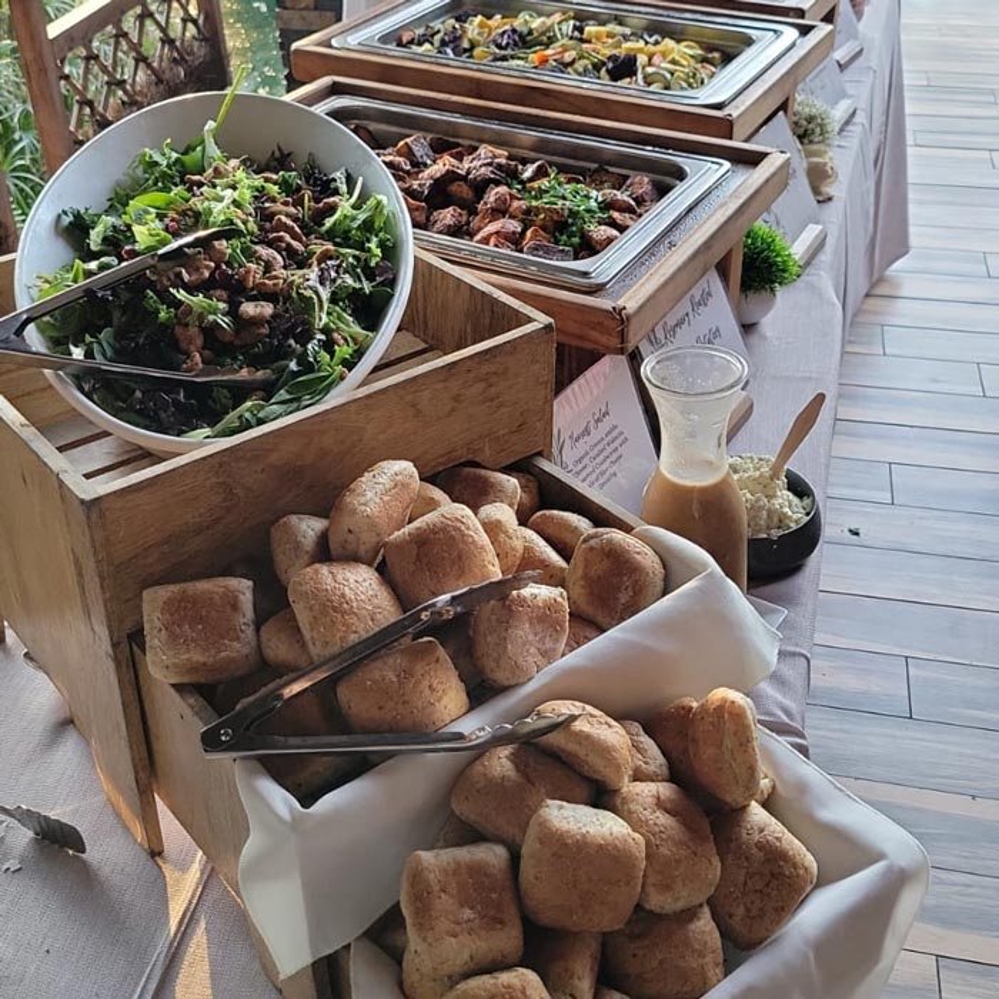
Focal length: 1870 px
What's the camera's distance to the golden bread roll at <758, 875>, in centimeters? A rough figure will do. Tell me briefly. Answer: The depth of the golden bread roll at <758, 875> is 122 cm.
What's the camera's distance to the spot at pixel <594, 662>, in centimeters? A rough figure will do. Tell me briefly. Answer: The depth of the spot at pixel <594, 662> is 129 cm.
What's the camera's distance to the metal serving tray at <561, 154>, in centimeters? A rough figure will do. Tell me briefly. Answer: The depth of the metal serving tray at <561, 154> is 207 cm.
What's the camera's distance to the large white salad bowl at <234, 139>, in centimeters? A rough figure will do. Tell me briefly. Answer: The depth of the large white salad bowl at <234, 139> is 171 cm.
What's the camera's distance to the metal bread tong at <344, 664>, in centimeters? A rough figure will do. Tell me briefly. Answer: The depth of the metal bread tong at <344, 664> is 123 cm.
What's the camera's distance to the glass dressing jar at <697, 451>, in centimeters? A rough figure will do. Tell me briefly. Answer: The depth of the glass dressing jar at <697, 451> is 155 cm.
